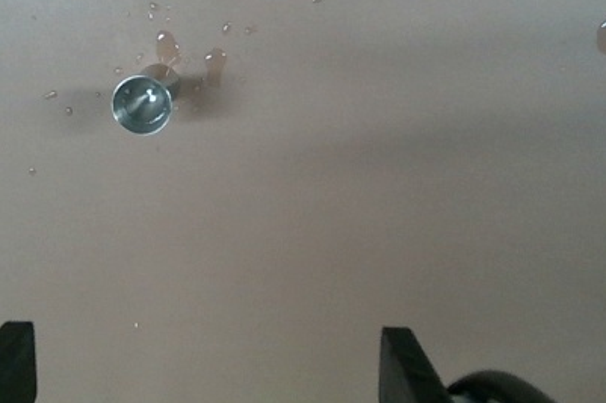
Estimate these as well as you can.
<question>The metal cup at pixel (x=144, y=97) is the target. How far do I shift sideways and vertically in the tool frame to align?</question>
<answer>70 millimeters left, 65 millimeters up</answer>
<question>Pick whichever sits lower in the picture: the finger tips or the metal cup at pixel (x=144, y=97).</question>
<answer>the finger tips</answer>
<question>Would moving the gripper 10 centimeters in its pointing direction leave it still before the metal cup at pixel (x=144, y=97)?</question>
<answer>yep</answer>
